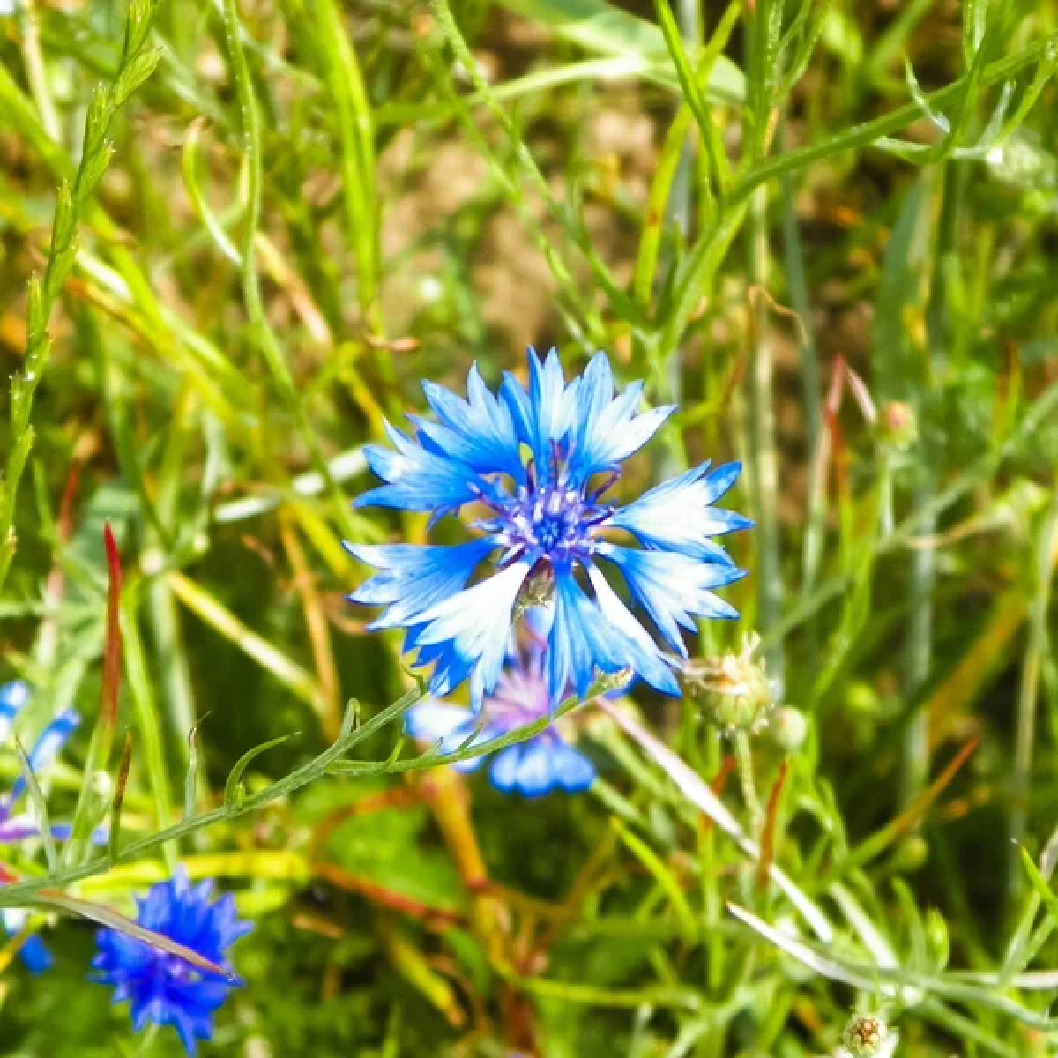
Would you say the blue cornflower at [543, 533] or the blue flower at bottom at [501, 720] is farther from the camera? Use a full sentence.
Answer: Comparing how far the blue cornflower at [543, 533] and the blue flower at bottom at [501, 720] are from the camera, the farther is the blue flower at bottom.
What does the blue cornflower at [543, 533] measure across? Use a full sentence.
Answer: The width across the blue cornflower at [543, 533] works out to 4.5 centimeters.
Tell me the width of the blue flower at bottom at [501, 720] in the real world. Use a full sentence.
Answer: To grasp the blue flower at bottom at [501, 720], the gripper must open about 3.1 centimeters.
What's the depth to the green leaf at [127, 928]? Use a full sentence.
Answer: Relative to the camera, the green leaf at [127, 928] sits at a depth of 25.5 centimeters.
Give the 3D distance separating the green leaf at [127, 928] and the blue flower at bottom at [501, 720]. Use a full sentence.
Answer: The distance of the green leaf at [127, 928] from the blue flower at bottom at [501, 720] is about 10.7 centimeters.
